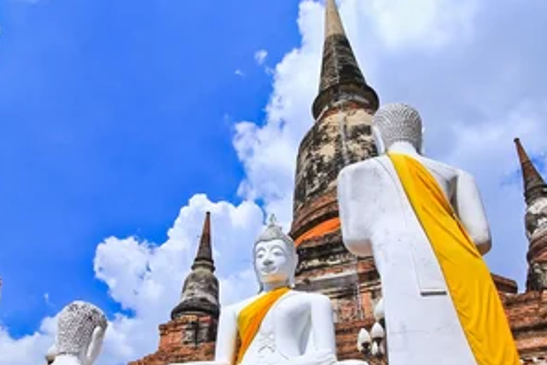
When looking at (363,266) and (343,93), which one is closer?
(363,266)

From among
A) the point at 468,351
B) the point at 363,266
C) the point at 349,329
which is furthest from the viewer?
the point at 363,266

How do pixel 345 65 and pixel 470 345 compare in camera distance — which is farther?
pixel 345 65

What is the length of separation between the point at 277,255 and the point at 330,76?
20054 mm

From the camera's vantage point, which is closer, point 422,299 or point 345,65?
point 422,299

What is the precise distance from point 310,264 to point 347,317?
2217mm

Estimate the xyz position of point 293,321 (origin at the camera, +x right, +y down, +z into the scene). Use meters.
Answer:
(0.20, 1.37, 5.77)

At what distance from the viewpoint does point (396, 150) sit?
3.80 metres

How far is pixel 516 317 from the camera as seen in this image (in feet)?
42.2

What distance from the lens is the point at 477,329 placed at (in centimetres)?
271

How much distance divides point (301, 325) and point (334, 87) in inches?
772

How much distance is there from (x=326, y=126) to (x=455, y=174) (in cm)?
1916

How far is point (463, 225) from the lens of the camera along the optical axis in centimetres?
347

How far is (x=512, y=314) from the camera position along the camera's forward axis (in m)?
13.0

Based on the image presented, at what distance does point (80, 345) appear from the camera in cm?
367

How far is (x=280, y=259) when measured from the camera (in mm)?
6342

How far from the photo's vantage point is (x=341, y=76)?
2520 centimetres

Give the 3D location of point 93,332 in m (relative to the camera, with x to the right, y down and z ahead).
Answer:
(-1.16, 0.96, 3.77)

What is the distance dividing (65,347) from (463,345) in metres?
2.39

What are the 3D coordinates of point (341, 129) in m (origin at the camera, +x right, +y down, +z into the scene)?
(2.49, -1.86, 22.16)

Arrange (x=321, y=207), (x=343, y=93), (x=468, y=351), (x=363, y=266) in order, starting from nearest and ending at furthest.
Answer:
1. (x=468, y=351)
2. (x=363, y=266)
3. (x=321, y=207)
4. (x=343, y=93)

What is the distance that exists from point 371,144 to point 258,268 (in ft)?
50.6

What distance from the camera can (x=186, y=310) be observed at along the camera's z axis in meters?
19.0
